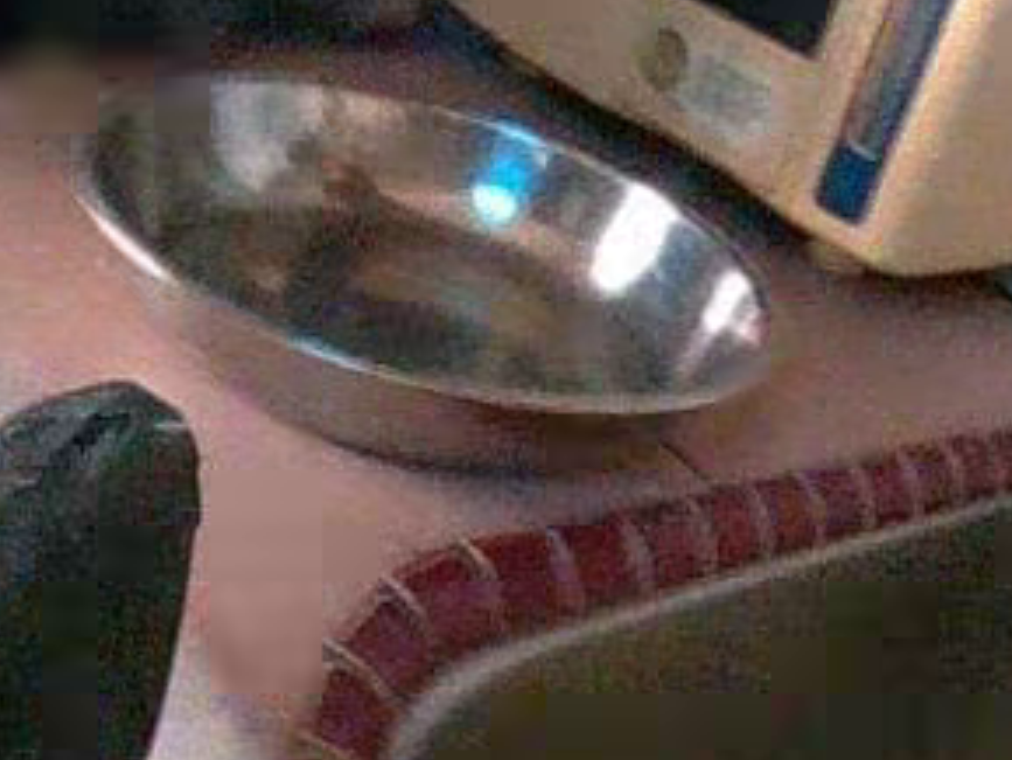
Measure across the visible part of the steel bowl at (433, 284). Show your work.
Real size: about 14.6 cm
Edges: (96, 220), (763, 348)
Apparent size = sqrt((763 - 96)^2 + (348 - 220)^2) = 679 px
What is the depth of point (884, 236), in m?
0.392
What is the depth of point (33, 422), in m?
0.088
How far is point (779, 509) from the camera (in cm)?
32.0
